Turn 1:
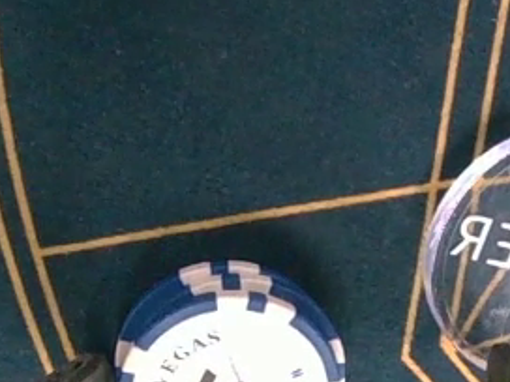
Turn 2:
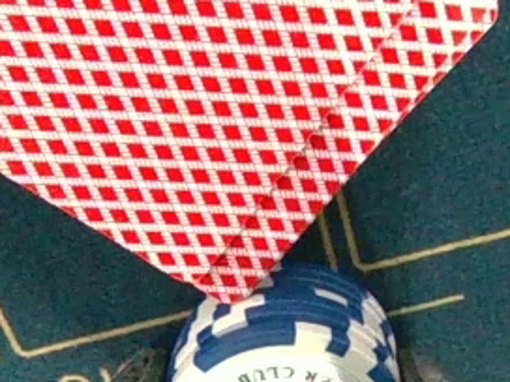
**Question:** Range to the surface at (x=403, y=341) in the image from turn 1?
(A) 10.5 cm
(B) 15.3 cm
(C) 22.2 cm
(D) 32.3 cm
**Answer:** (B) 15.3 cm

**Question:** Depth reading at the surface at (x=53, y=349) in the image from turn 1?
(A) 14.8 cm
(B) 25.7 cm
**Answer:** (A) 14.8 cm

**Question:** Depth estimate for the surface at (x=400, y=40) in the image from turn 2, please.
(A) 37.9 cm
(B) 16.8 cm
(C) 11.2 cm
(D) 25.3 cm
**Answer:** (C) 11.2 cm

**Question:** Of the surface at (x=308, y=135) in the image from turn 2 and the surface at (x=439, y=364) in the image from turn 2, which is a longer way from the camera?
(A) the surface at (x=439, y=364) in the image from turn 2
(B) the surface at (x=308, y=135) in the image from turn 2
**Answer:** (A) the surface at (x=439, y=364) in the image from turn 2

